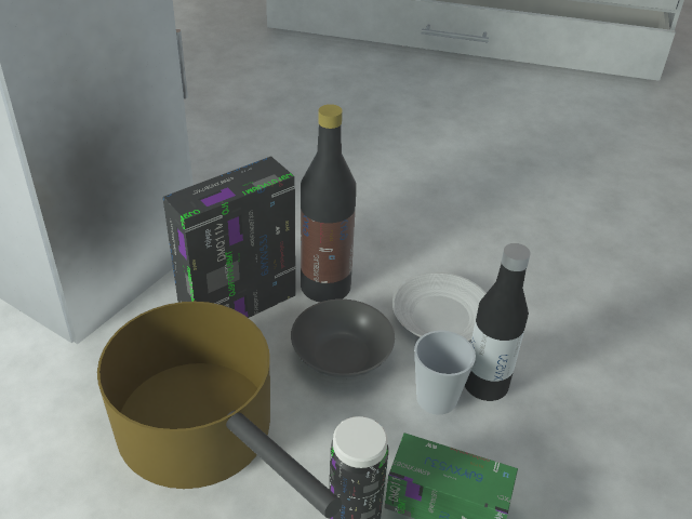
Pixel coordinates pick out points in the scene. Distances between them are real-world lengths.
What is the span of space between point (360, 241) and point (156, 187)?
1.132 feet

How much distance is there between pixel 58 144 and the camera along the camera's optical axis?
0.916 meters

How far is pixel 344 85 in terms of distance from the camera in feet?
5.420

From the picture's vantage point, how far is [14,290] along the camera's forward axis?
1100 mm

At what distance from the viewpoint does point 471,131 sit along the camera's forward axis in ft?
5.034

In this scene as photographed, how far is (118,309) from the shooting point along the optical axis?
3.720ft

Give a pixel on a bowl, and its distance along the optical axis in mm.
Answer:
(342, 337), 1109 mm

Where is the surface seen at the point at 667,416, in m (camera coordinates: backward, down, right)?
(-1.033, 0.202, 0.412)

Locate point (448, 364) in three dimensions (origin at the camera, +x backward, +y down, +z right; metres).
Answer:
(-1.034, 0.137, 0.132)

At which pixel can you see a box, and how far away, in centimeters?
[447, 482], 86.6 centimeters

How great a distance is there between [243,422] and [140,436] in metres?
0.118

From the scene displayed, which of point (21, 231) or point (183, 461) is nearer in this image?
point (183, 461)

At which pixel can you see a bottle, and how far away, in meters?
(328, 214), 1.057 meters

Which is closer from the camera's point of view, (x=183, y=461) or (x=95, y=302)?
(x=183, y=461)

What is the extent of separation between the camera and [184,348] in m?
1.042

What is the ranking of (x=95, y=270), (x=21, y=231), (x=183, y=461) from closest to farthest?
(x=183, y=461) → (x=21, y=231) → (x=95, y=270)

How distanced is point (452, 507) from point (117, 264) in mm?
555

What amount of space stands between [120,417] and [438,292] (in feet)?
1.692

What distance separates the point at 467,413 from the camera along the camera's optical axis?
40.31 inches

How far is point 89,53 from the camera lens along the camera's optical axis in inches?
35.50
